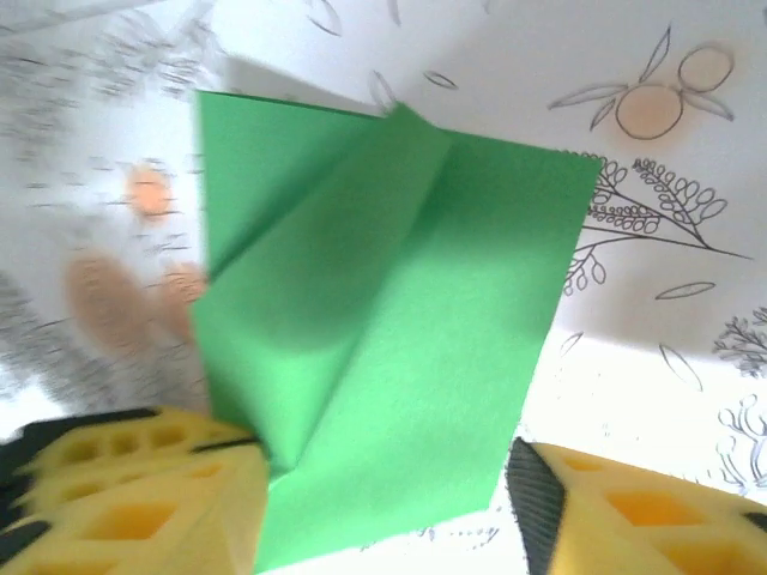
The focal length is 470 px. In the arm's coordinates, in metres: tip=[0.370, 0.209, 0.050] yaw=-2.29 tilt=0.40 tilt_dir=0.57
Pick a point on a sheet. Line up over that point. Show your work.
Sheet: at (651, 86)
Where the gripper would land: (444, 373)
Gap right in the image ~ 0.040 m
Gap up in the image ~ 0.071 m
Image right, in the arm's axes = (cos(yaw), sin(yaw)) = (cos(-2.29), sin(-2.29)) = (-0.659, -0.752)
Image up, in the arm's axes = (-sin(yaw), cos(yaw)) = (0.752, -0.659)
Move = gap right * image right + gap up * image up = 0.040 * (-0.659, -0.752) + 0.071 * (0.752, -0.659) = (0.027, -0.077) m
New position = tip + move = (0.370, 0.209) + (0.027, -0.077) = (0.397, 0.132) m
Distance to move = sqrt(0.027**2 + (-0.077)**2) = 0.082 m
Already lined up (within 0.02 m)? 0.082 >= 0.02, so no
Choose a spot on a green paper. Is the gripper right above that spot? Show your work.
Green paper: at (392, 252)
Where the gripper would land: (444, 373)
Gap right in the image ~ -0.012 m
Gap up in the image ~ 0.035 m
Image right, in the arm's axes = (cos(yaw), sin(yaw)) = (cos(-2.29), sin(-2.29)) = (-0.659, -0.752)
Image up, in the arm's axes = (-sin(yaw), cos(yaw)) = (0.752, -0.659)
Move = gap right * image right + gap up * image up = -0.012 * (-0.659, -0.752) + 0.035 * (0.752, -0.659) = (0.034, -0.014) m
New position = tip + move = (0.370, 0.209) + (0.034, -0.014) = (0.404, 0.195) m
Distance to move = sqrt(0.034**2 + (-0.014)**2) = 0.037 m
Lined up (within 0.02 m)? 0.037 >= 0.02, so no
